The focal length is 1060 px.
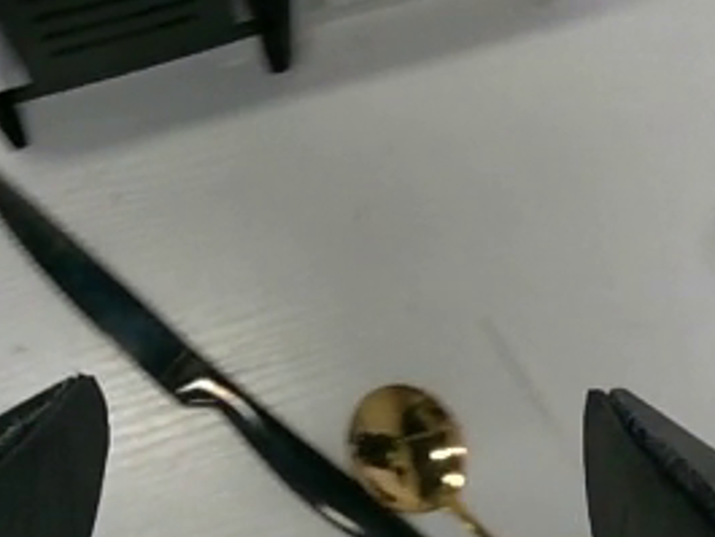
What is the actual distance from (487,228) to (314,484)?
11.5 cm

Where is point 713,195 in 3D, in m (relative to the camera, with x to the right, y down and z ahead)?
(0.139, -0.028, 0.408)

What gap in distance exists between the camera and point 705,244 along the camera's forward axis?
1.322ft

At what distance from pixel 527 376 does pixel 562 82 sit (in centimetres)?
11.7

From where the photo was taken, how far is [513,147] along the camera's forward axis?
407 millimetres

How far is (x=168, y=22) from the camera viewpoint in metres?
0.361

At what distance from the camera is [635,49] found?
41.9 cm

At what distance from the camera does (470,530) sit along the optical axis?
37.2 cm

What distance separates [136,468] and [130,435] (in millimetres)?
12

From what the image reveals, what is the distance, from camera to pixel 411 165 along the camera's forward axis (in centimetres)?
40.2

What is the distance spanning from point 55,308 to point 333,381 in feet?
0.339

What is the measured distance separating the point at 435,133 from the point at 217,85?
0.280ft

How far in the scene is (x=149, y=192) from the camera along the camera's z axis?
394 mm

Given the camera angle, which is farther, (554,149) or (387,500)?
(554,149)

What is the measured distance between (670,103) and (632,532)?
319 millimetres

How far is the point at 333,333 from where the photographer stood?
1.268 feet

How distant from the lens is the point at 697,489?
10.3 cm

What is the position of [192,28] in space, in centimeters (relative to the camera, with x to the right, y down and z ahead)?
(-5.7, -8.4, 37.3)

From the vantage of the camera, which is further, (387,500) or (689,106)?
(689,106)

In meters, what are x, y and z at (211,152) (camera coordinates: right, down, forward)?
(-0.054, -0.043, 0.399)
